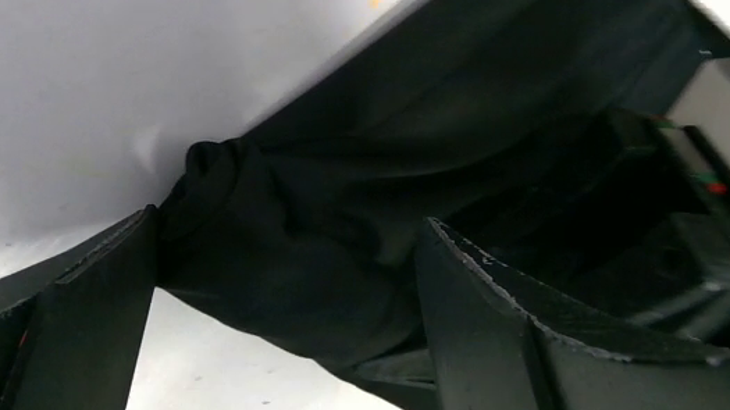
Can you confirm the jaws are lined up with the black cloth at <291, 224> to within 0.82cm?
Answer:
No
